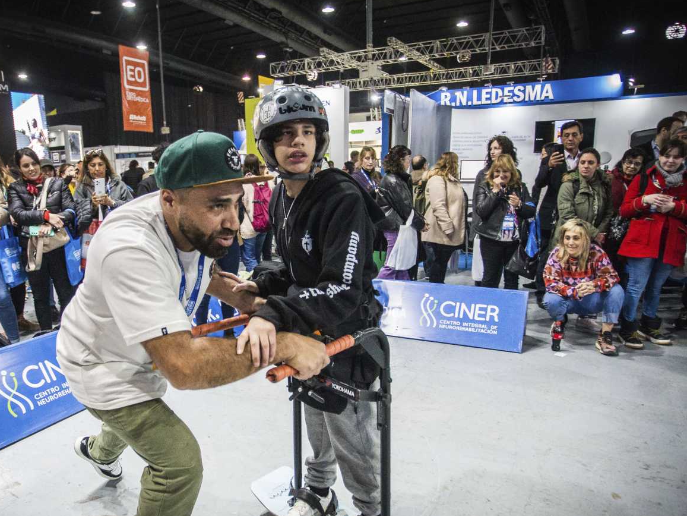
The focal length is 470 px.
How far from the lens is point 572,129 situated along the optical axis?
564 cm

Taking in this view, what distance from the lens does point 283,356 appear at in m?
1.28

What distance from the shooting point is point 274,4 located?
44.4 feet

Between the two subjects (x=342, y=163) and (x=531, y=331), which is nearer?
(x=531, y=331)

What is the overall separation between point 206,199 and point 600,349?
445 cm

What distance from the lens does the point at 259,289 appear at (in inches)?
75.5

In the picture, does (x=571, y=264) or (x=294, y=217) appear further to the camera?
(x=571, y=264)

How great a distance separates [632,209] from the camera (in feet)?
15.6

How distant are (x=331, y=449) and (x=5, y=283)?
392 centimetres

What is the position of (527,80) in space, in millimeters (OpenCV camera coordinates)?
(8704, -8507, 24876)

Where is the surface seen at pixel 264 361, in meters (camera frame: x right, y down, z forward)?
(-0.22, 0.28, 1.24)

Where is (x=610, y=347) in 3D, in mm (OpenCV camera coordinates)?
(2452, 859, 4691)

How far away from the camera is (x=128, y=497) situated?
2.34 m

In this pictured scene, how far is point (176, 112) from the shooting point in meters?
22.5

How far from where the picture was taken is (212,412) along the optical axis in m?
3.29

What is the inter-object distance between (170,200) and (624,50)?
23.2 metres

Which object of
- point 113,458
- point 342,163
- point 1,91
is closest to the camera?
point 113,458

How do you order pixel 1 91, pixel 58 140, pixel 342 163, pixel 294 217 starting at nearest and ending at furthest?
pixel 294 217
pixel 342 163
pixel 1 91
pixel 58 140

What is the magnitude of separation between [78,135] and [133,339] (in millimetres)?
14559

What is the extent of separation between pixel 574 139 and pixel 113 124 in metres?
18.7

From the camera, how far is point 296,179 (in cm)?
176

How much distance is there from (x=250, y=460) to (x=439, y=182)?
4063 mm

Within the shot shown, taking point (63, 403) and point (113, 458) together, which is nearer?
point (113, 458)
